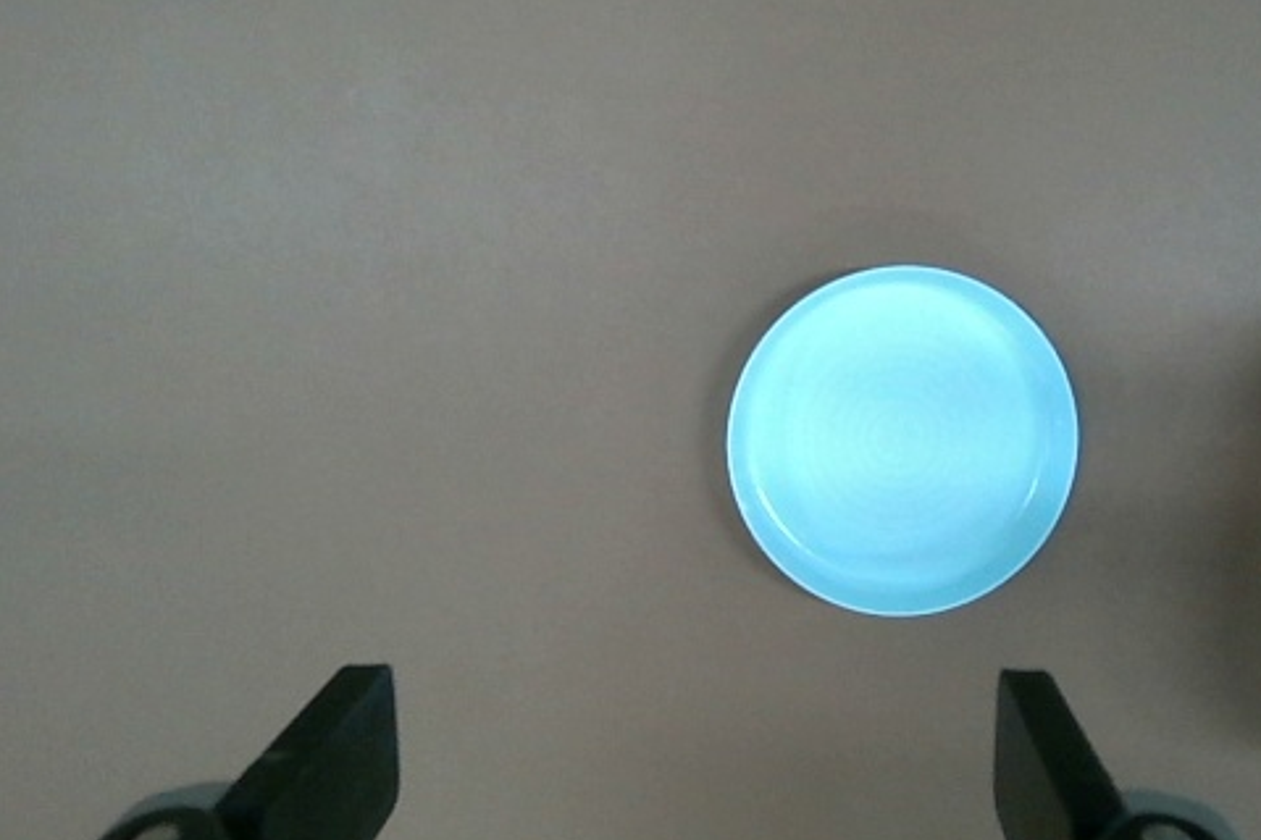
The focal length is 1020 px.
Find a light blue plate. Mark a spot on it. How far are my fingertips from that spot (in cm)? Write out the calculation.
Where the fingertips would meet: pixel (696, 726), depth ≈ 16.4 cm
Light blue plate: pixel (905, 416), depth ≈ 54.9 cm
Ahead = object depth − fingertip depth = 54.9 − 16.4 = 38.5 cm
Right of the fingertips ≈ 8.8 cm
Down from the fingertips ≈ -2.2 cm
Total distance = √(ahead² + right² + down²) = √(38.5² + 8.8² + (-2.2)²) = 39.6 cm
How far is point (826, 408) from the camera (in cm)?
54.6
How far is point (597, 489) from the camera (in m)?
0.547
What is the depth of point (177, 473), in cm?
53.6
